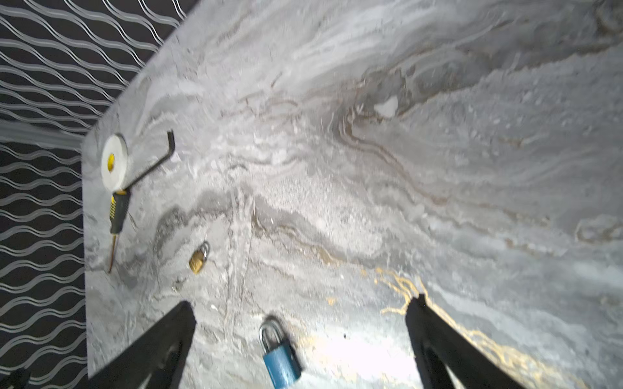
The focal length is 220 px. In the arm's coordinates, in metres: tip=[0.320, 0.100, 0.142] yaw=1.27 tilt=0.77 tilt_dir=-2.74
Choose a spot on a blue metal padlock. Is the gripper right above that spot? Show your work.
Blue metal padlock: at (280, 361)
Where the gripper would land: (372, 257)
Offset right in the image ≈ -0.099 m
Offset up in the image ≈ -0.110 m
Image right, in the arm's axes = (cos(yaw), sin(yaw)) = (cos(1.27), sin(1.27)) = (0.296, 0.955)
Image up, in the arm's axes = (-sin(yaw), cos(yaw)) = (-0.955, 0.296)
Move = offset right · image right + offset up · image up = -0.099 · (0.296, 0.955) + (-0.110) · (-0.955, 0.296) = (0.076, -0.127) m
Target = tip + move = (0.320, 0.100) + (0.076, -0.127) = (0.396, -0.027) m
Distance to move = √(0.076² + (-0.127)²) = 0.148 m
Lined up (within 0.02 m)? 0.148 ≥ 0.02, so no
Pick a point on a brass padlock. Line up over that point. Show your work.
Brass padlock: at (200, 255)
Where the gripper would land: (372, 257)
Offset right in the image ≈ -0.251 m
Offset up in the image ≈ -0.019 m
Image right, in the arm's axes = (cos(yaw), sin(yaw)) = (cos(1.27), sin(1.27)) = (0.296, 0.955)
Image up, in the arm's axes = (-sin(yaw), cos(yaw)) = (-0.955, 0.296)
Move = offset right · image right + offset up · image up = -0.251 · (0.296, 0.955) + (-0.019) · (-0.955, 0.296) = (-0.056, -0.245) m
Target = tip + move = (0.320, 0.100) + (-0.056, -0.245) = (0.264, -0.145) m
Distance to move = √((-0.056)² + (-0.245)²) = 0.251 m
Lined up before moving (within 0.02 m)? 0.251 ≥ 0.02, so no
